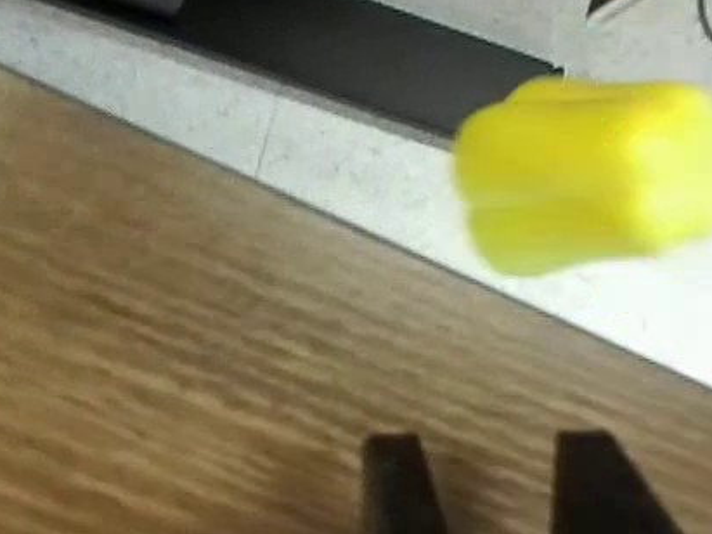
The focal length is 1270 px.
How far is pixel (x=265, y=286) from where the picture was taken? Approximately 19.0 centimeters.
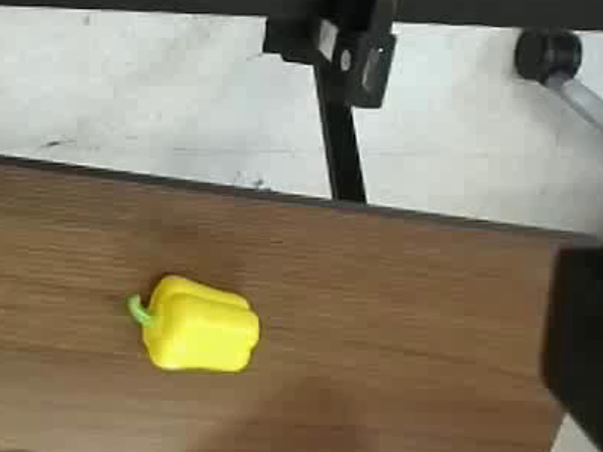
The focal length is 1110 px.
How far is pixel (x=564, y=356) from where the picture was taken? Approximately 16.5 centimeters.
